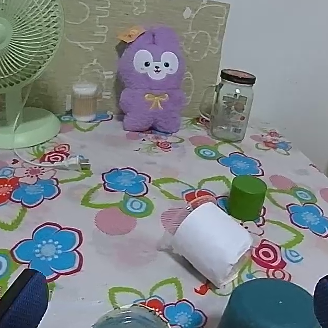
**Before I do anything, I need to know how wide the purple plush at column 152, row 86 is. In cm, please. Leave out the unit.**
13.4

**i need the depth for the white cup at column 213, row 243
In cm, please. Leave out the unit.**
31.0

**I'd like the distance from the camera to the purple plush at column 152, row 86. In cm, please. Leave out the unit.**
61.2

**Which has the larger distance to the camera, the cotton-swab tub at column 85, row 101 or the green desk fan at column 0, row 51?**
cotton-swab tub

